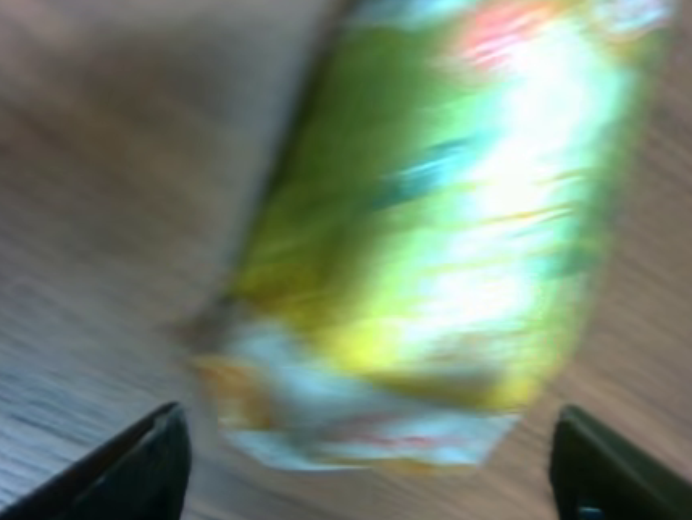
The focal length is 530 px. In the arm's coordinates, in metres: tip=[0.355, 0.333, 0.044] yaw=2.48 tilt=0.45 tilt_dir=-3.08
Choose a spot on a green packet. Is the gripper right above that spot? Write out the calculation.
Green packet: at (342, 394)
Spot straight below the gripper: (336, 392)
Error right in the picture ≈ 0.002 m
Error up in the picture ≈ -0.001 m
Picture right, in the arm's axes = (cos(yaw), sin(yaw)) = (cos(2.48), sin(2.48)) = (-0.789, 0.614)
Picture up, in the arm's axes = (-sin(yaw), cos(yaw)) = (-0.614, -0.789)
Move = error right × picture right + error up × picture up = 0.002 × (-0.789, 0.614) + (-0.001) × (-0.614, -0.789) = (-0.001, 0.002) m
Target = tip + move = (0.355, 0.333) + (-0.001, 0.002) = (0.354, 0.335) m
Length of the move = √((-0.001)² + 0.002²) = 0.002 m
Lined up (within 0.02 m)? 0.002 < 0.02, so yes
